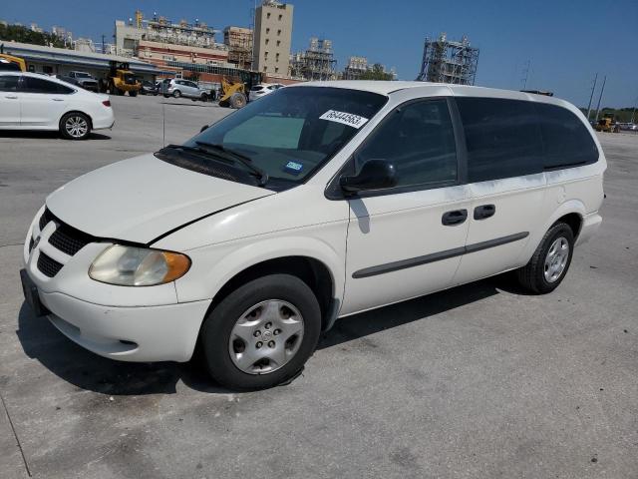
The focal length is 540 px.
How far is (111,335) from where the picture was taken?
262 centimetres

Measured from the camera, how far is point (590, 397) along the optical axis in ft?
11.0

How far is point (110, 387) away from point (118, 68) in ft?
151

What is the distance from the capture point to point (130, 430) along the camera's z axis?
2.69 metres

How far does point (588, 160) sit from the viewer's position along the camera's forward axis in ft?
16.4

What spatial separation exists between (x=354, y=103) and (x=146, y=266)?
1.78 metres

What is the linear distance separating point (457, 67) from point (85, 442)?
47.6 metres

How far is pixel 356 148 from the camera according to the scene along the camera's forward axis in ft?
10.7

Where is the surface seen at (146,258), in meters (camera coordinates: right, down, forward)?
(-0.84, 0.09, 2.62)

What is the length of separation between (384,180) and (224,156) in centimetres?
107

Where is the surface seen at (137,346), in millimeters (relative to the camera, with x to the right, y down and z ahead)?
(-902, 531, 2686)

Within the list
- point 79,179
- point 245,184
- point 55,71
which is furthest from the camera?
point 55,71

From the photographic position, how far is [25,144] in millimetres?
11516

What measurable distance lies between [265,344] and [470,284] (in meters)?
2.78

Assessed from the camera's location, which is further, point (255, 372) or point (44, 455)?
point (255, 372)

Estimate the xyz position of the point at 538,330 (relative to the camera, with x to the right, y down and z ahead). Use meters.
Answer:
(1.74, 0.72, 4.29)

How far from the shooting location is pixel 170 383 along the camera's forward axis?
3123 mm

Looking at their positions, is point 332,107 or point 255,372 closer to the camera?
point 255,372

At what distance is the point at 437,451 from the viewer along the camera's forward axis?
2.72 metres

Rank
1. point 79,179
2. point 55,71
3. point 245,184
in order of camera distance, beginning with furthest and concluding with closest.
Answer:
point 55,71 > point 79,179 > point 245,184

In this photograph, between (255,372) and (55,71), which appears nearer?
(255,372)

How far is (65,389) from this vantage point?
2.98 m

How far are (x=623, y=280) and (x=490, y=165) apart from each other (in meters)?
2.80
